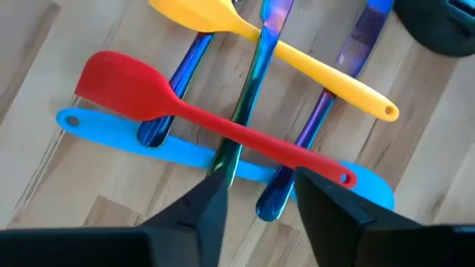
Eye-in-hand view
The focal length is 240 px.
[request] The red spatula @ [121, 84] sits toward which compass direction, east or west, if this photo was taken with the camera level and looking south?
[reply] east
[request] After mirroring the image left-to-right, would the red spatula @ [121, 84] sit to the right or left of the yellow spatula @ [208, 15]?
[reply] right
